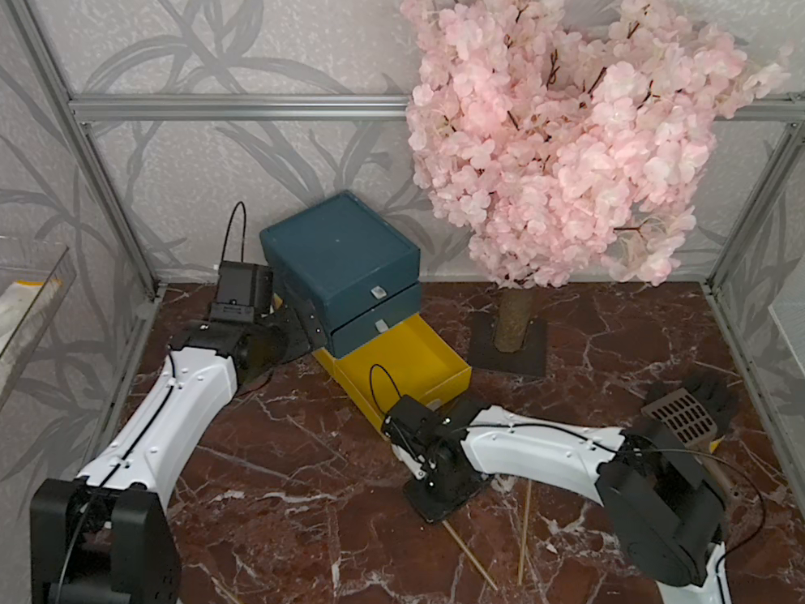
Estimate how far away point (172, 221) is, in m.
1.159
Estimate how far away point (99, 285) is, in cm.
110.4
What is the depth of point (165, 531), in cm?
46.8
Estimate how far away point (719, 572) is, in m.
0.556
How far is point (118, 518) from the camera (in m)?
0.438
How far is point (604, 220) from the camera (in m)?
0.707
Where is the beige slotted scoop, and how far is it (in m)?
(682, 421), 0.980 m
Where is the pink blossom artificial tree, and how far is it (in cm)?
(564, 160), 63.6 cm
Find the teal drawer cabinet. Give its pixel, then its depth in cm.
(363, 270), 93.5 cm
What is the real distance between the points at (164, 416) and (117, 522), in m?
0.107
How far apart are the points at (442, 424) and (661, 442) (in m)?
0.245
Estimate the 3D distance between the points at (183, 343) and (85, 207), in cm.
60.1
